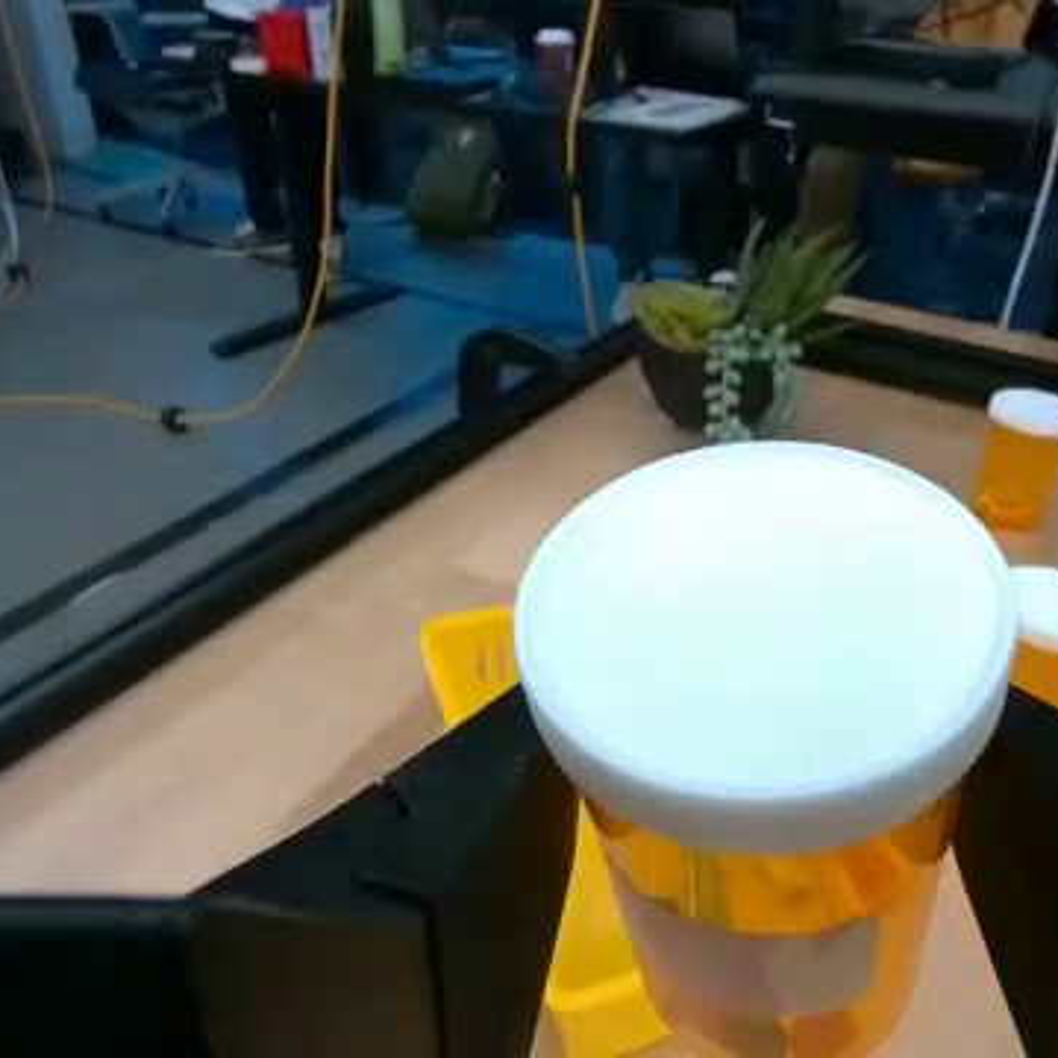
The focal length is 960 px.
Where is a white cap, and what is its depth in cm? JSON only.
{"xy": [765, 612], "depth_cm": 8.2}
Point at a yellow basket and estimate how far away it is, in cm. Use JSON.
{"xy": [603, 1015], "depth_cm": 23.1}
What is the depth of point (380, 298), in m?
3.273
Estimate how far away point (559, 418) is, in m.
0.604
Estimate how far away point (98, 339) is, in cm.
286.3
